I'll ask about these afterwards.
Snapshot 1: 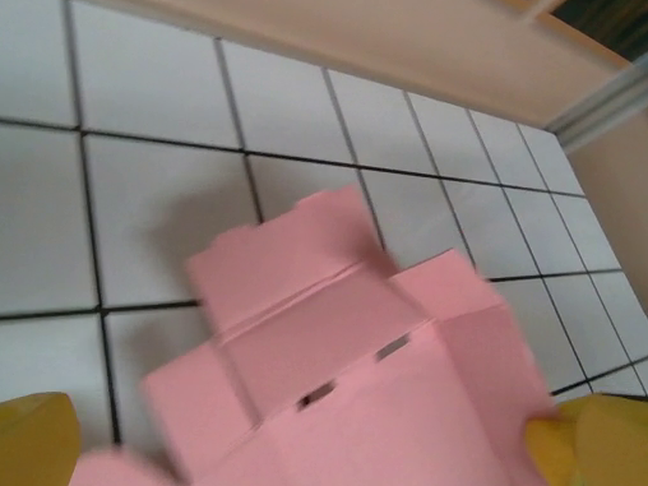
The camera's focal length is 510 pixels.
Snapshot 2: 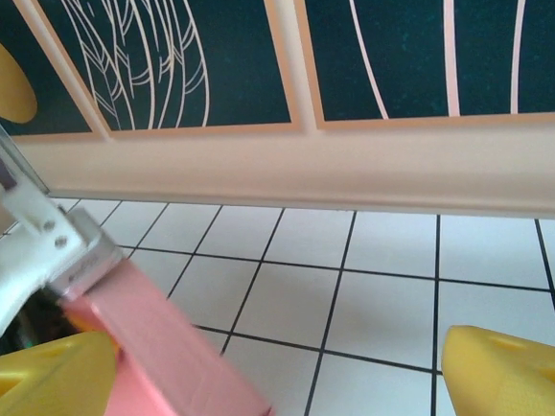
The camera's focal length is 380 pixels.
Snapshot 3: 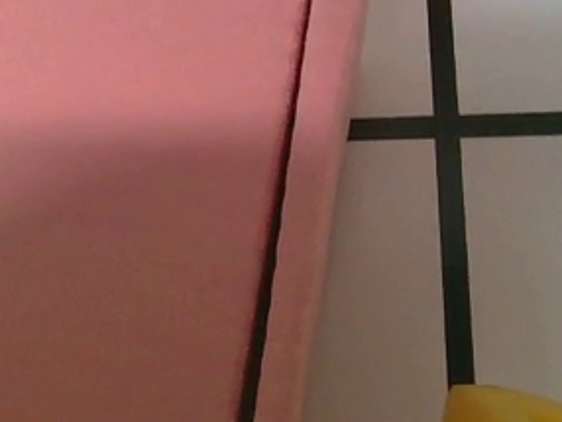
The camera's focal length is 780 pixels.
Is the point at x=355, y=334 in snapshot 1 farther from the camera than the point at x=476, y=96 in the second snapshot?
no
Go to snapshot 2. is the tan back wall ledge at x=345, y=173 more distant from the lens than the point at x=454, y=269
yes
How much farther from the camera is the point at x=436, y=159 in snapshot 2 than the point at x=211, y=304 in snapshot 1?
21.0 centimetres
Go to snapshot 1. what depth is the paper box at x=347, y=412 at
about 24.6 centimetres
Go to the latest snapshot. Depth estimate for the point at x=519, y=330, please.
about 12.7 centimetres
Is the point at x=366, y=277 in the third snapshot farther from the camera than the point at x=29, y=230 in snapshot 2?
no
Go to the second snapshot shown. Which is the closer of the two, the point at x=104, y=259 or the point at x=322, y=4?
the point at x=104, y=259
